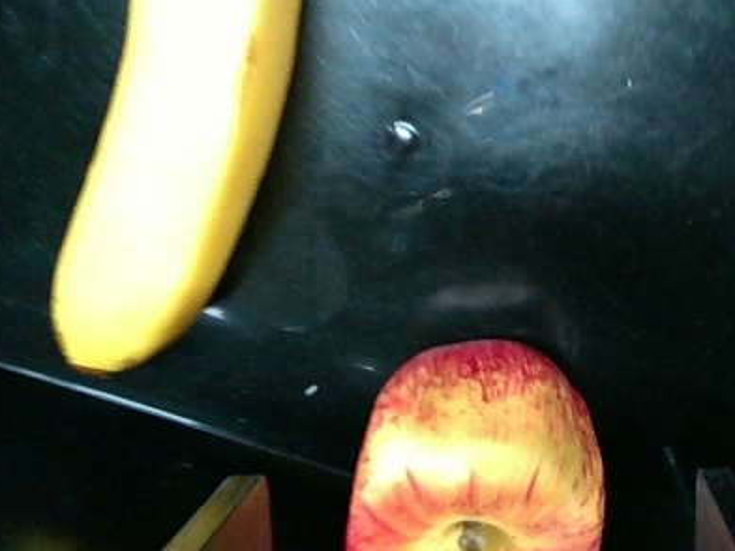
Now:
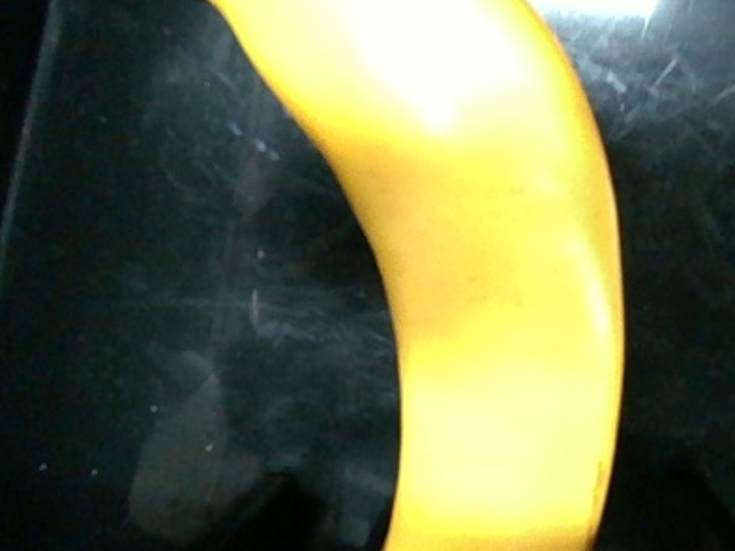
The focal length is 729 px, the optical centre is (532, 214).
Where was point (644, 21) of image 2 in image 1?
out of view
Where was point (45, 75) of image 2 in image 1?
out of view
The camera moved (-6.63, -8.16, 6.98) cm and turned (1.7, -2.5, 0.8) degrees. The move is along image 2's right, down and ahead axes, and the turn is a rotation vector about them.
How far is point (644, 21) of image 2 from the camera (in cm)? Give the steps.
Match in image 1: out of view, so can't triangulate
Depth: about 12.7 cm
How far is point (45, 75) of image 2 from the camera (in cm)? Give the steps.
Match in image 1: out of view, so can't triangulate
Depth: about 13.0 cm
